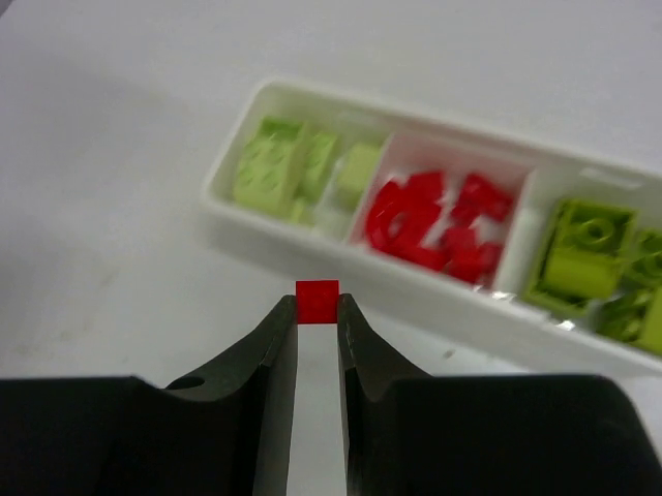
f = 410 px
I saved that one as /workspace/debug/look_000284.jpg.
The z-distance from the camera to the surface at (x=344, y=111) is 25.4 cm.
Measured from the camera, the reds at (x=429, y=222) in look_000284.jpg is 25.3 cm away.
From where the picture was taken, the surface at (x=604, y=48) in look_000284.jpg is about 29.4 cm away.
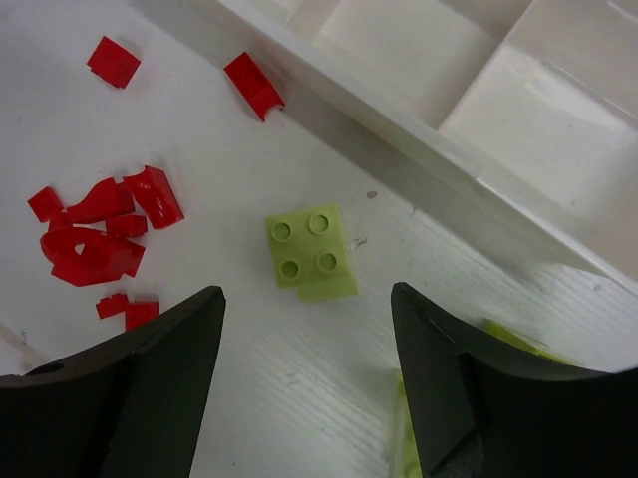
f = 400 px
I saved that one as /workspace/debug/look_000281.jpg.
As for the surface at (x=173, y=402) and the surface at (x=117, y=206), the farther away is the surface at (x=117, y=206).
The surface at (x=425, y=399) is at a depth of 10.1 cm.
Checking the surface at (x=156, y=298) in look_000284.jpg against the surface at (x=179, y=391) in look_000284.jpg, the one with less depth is the surface at (x=179, y=391) in look_000284.jpg.
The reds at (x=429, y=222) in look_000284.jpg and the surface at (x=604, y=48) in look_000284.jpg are 19.5 cm apart.
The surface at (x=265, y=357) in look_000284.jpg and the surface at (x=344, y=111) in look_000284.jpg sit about 20.0 cm from each other.
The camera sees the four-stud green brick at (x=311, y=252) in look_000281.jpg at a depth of 16.4 cm.
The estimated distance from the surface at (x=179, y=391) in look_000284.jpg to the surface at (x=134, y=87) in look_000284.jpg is 37.2 cm.
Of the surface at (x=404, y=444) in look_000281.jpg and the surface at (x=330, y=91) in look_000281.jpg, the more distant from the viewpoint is the surface at (x=404, y=444) in look_000281.jpg.
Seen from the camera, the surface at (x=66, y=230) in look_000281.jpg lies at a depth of 21.2 cm.
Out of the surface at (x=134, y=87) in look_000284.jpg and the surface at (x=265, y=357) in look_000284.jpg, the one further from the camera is the surface at (x=134, y=87) in look_000284.jpg.
